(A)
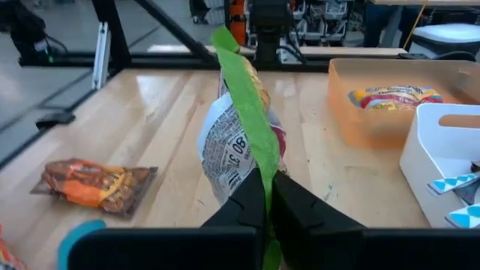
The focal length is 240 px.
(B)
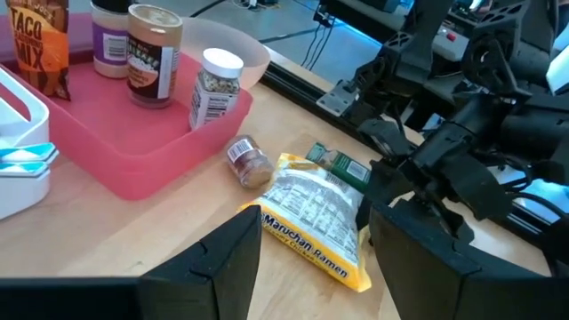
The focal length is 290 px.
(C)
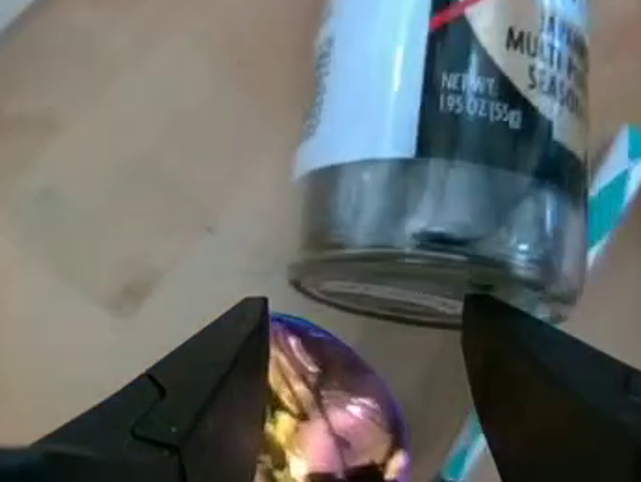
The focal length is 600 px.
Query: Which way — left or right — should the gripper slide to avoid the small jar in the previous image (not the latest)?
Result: right
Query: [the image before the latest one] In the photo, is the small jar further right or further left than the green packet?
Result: left
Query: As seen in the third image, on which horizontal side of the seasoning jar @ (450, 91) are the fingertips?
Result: left
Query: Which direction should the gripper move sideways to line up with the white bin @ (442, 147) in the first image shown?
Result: right
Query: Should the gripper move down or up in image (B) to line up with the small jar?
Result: up
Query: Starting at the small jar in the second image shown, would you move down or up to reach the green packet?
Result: down
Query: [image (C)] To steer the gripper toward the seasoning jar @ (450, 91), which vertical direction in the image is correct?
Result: up
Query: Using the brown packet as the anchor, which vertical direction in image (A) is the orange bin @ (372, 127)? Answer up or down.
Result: up
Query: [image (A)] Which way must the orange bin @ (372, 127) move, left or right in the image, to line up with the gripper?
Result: left
